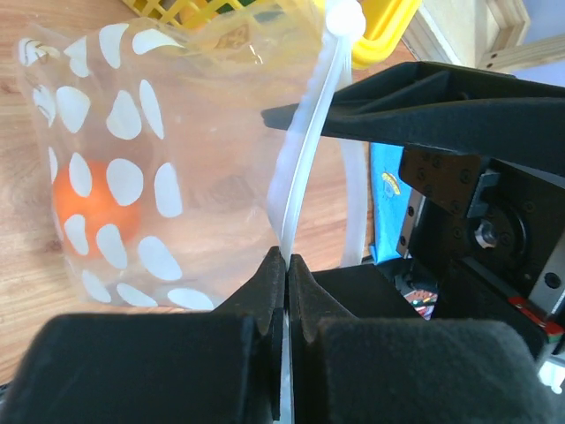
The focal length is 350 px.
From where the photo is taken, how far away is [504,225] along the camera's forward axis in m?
0.146

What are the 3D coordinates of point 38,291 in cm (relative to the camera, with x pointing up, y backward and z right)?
(-7.2, -31.7, -23.3)

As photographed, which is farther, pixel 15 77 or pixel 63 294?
pixel 63 294

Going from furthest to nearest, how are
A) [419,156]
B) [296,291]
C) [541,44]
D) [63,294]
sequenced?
[541,44] > [63,294] > [419,156] > [296,291]

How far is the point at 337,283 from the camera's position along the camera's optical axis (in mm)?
194

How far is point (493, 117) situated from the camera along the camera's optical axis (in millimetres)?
106

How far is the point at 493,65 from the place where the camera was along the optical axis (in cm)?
63.6

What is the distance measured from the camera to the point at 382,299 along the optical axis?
0.611 feet

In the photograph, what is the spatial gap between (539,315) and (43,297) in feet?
1.244

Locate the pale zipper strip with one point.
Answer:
(305, 168)

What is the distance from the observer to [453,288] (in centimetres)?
16.2

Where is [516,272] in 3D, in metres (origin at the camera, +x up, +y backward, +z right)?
(-0.025, -0.147, 0.098)

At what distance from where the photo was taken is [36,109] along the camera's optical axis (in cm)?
29.7

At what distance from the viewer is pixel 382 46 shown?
7.61 inches

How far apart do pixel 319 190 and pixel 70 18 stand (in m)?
0.331

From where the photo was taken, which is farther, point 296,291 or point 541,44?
point 541,44

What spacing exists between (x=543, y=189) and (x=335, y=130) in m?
0.084

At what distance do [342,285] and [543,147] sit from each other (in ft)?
0.391
